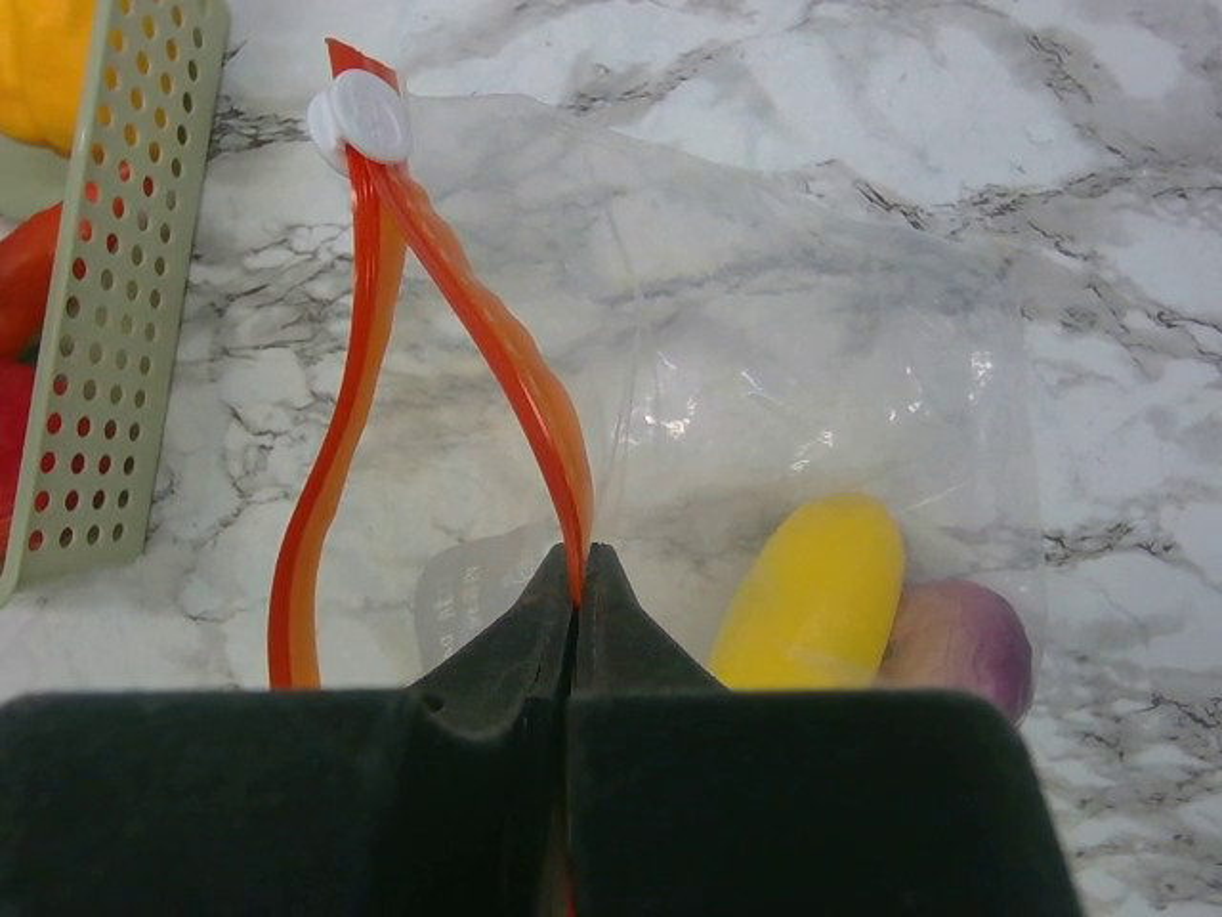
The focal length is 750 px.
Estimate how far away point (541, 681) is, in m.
0.081
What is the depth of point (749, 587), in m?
0.279
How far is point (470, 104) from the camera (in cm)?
34.9
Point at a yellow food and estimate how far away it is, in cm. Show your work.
Pixel: (814, 593)
Endpoints: (747, 575), (892, 623)
Size in the image = sqrt((892 - 747)^2 + (623 - 575)^2) = 153 px
True size ≈ 5.3 cm
Depth = focal length * true size / size in the image = 750 * 5.3 / 153 = 26.0 cm
